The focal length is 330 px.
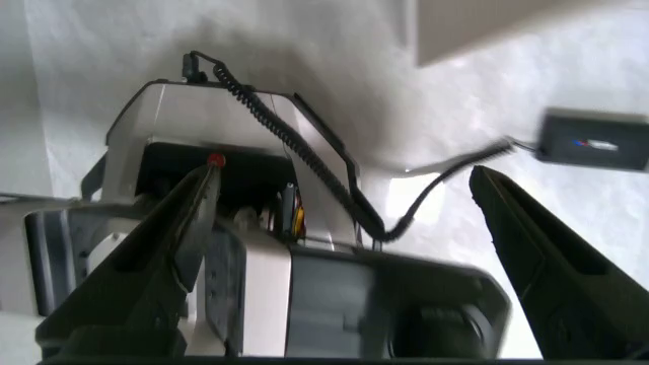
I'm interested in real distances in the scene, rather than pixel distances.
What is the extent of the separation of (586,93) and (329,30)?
20.11 inches

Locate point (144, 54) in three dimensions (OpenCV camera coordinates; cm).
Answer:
(-39.8, -28.3, 73.7)

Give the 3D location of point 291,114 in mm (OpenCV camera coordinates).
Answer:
(-49, -105, 520)

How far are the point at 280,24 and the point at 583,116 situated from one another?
2.040 feet

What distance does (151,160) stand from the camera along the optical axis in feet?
1.766

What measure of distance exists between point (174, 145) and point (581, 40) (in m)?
0.748

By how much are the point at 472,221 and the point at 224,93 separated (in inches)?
22.39

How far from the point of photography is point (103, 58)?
75.3 cm

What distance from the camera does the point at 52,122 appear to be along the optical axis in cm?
81.5

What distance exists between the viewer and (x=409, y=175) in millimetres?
718

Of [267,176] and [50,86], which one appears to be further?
[50,86]

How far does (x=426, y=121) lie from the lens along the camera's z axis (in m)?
0.682

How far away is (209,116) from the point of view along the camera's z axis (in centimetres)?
51.5

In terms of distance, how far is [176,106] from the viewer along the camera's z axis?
0.515 metres

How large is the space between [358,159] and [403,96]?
0.522ft

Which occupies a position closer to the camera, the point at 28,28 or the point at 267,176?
the point at 267,176

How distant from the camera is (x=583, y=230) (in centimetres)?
70.2

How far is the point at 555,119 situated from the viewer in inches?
25.08

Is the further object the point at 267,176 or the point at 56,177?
the point at 56,177

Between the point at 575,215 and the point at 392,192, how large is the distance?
38.4cm

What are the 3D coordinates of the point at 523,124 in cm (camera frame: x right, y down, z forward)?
(39.9, -11.3, 65.6)
